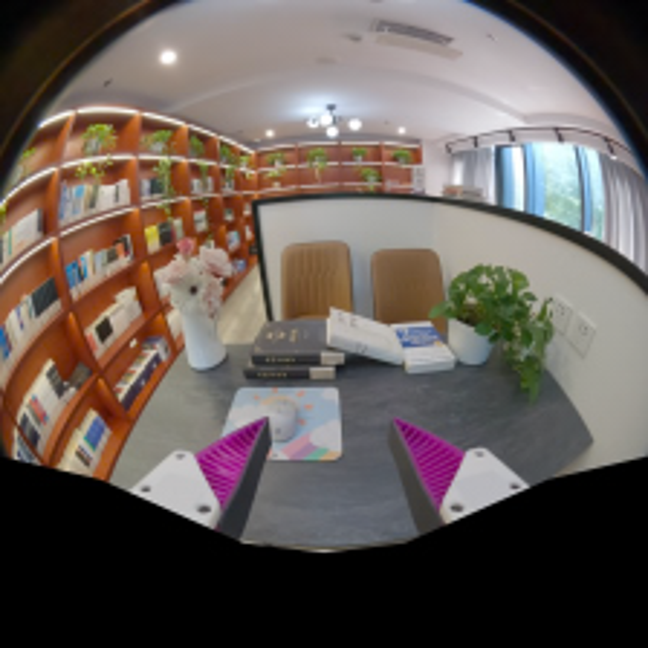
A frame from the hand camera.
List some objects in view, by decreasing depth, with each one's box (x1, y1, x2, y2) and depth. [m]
1. green potted plant: [307, 148, 327, 182]; 3.912 m
2. green potted plant: [350, 148, 367, 162]; 3.888 m
3. green potted plant: [393, 148, 414, 165]; 3.820 m
4. gray curtain: [451, 148, 495, 202]; 2.873 m
5. green potted plant: [188, 136, 205, 159]; 1.933 m
6. brown chair: [281, 240, 353, 318]; 1.463 m
7. brown chair: [370, 249, 448, 333]; 1.235 m
8. black book: [252, 318, 344, 367]; 0.659 m
9. white flower vase: [182, 312, 226, 370]; 0.653 m
10. white book: [327, 307, 405, 364]; 0.635 m
11. black book: [243, 362, 336, 379]; 0.622 m
12. white flower vase: [448, 318, 492, 364]; 0.585 m
13. white computer mouse: [260, 396, 298, 443]; 0.492 m
14. colorful mouse pad: [223, 388, 341, 460]; 0.487 m
15. green potted plant: [428, 263, 553, 402]; 0.454 m

